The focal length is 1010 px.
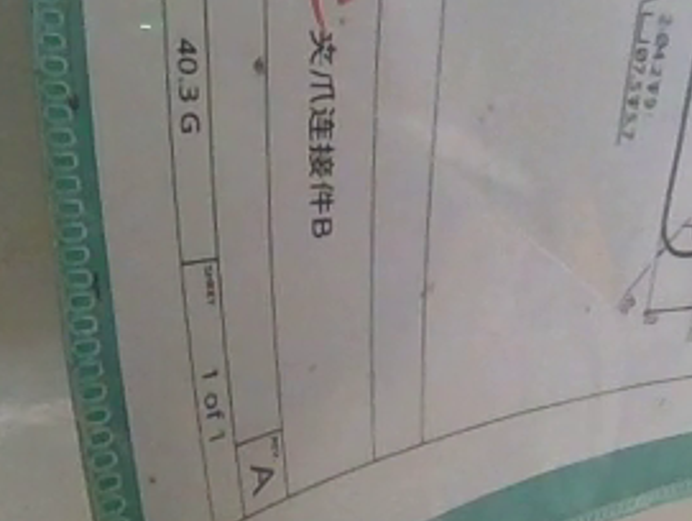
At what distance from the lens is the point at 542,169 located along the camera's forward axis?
0.146 m

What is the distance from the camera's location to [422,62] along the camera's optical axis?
0.439 feet

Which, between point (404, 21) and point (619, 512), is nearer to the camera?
point (404, 21)

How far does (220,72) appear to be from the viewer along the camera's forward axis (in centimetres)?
12.3

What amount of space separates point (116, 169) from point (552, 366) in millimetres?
76

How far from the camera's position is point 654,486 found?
17.5cm

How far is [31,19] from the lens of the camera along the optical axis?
0.113m

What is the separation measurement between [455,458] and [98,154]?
72mm

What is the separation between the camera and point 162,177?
123 millimetres

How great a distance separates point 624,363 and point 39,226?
0.311ft

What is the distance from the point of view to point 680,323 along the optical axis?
0.543 feet

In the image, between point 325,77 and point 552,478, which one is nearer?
point 325,77

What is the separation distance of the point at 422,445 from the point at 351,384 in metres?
0.017

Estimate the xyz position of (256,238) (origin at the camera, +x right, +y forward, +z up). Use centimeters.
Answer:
(-1.2, 13.0, 0.3)

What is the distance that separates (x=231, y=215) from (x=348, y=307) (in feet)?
0.072

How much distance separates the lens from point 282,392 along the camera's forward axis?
13.5 cm

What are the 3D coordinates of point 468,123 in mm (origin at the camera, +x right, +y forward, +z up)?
(17, 139, 19)

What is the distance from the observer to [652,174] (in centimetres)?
15.4

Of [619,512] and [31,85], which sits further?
[619,512]

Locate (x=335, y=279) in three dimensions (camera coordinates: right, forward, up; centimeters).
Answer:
(-0.1, 13.7, -0.3)

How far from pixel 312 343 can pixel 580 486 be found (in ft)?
0.197
